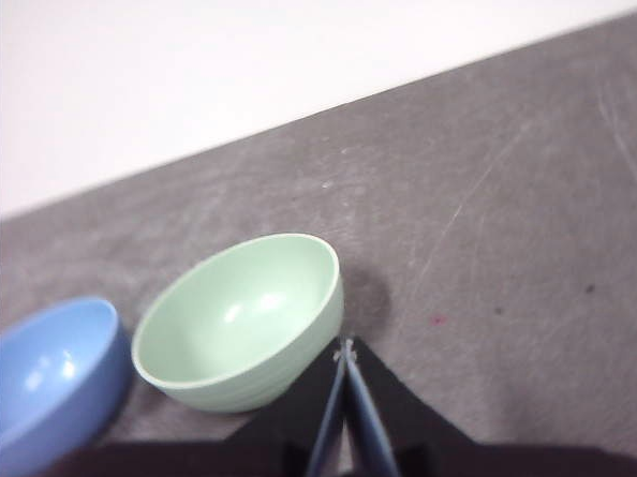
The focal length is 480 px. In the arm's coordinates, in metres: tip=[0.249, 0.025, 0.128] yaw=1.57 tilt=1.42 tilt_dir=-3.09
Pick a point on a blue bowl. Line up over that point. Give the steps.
Blue bowl: at (53, 379)
Going straight down, the gripper lands: below the picture
Gap right in the picture ≈ -0.278 m
Gap up in the picture ≈ 0.177 m
Picture right, in the arm's axes = (cos(yaw), sin(yaw)) = (cos(1.57), sin(1.57)) = (0.001, 1.000)
Picture up, in the arm's axes = (-sin(yaw), cos(yaw)) = (-1.000, 0.001)
Move = gap right × picture right + gap up × picture up = -0.278 × (0.001, 1.000) + 0.177 × (-1.000, 0.001) = (-0.177, -0.278) m
Goal = tip + move = (0.249, 0.025) + (-0.177, -0.278) = (0.072, -0.253) m
Distance to move = √((-0.177)² + (-0.278)²) = 0.330 m
Already lined up (within 0.02 m)? 0.330 ≥ 0.02, so no
